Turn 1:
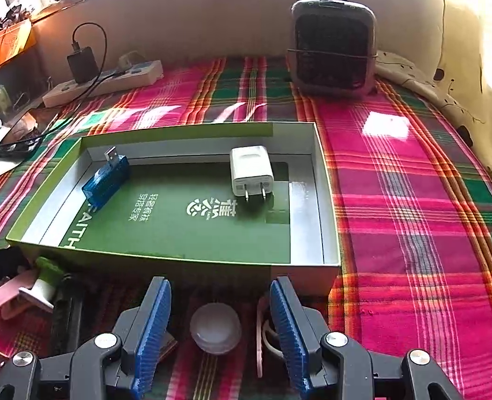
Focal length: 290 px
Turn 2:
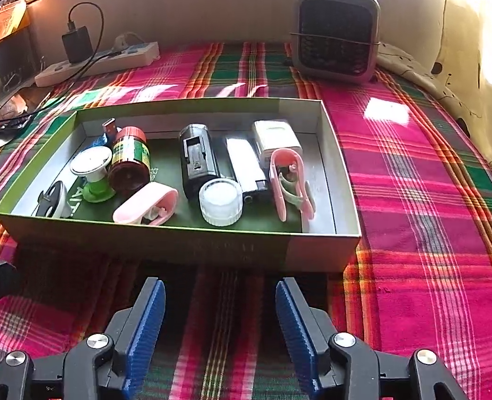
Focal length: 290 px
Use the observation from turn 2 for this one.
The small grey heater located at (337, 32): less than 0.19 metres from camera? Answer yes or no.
No
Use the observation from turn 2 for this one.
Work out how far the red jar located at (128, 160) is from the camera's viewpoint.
Depth: 0.189 metres.
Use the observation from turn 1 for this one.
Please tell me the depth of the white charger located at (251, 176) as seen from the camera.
Maybe 0.222 metres.
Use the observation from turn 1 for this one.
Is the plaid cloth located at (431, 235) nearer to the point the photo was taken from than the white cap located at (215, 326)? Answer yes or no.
No
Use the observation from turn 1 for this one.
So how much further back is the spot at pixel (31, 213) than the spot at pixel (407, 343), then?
0.060 metres more distance.
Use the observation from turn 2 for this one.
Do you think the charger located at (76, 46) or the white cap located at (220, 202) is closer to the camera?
the white cap
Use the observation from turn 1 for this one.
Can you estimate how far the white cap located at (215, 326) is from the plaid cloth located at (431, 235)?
0.176 metres or so.
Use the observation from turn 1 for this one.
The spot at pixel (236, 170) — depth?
Looks like 0.227 metres.
